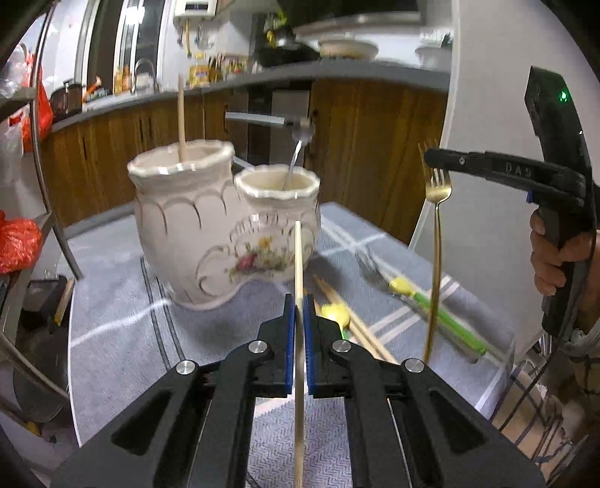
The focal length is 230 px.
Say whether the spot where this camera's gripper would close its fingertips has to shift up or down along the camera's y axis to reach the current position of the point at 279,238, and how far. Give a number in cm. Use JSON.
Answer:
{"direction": "up", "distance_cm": 4.1}

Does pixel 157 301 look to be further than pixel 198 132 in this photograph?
No

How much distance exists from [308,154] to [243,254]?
557 mm

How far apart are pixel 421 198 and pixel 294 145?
43.7 centimetres

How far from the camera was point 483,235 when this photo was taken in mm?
258

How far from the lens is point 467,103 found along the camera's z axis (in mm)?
205

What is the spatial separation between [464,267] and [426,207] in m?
0.116

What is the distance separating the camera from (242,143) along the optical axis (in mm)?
958

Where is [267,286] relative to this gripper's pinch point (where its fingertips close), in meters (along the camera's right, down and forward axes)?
(-0.030, 0.006, 0.099)

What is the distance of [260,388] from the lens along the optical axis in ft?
0.206

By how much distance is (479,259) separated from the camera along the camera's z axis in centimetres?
27.4

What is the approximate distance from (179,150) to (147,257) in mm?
97

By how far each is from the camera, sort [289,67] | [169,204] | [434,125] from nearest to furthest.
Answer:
[169,204]
[434,125]
[289,67]

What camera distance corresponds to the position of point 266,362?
0.072 metres

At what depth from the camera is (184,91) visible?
1075mm

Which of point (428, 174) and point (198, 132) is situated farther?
point (198, 132)

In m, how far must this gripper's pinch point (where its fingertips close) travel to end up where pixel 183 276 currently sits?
0.091

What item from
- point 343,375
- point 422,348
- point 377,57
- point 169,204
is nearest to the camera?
point 343,375

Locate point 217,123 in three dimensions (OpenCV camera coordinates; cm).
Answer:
(-45.9, -70.7, 113.5)

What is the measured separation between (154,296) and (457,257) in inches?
16.45

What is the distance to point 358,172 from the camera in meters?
0.539

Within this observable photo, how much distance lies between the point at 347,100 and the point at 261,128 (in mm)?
433

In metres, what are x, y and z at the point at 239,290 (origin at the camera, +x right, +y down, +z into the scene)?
(-0.058, 0.044, 0.222)

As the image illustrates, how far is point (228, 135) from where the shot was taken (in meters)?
1.054

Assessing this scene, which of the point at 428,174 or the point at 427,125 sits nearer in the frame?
the point at 428,174

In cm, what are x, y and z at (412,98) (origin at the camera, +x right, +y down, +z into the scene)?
(23.2, -29.7, 35.1)

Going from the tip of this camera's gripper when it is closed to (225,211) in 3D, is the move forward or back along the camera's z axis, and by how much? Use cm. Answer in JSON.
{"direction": "forward", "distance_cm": 2.6}
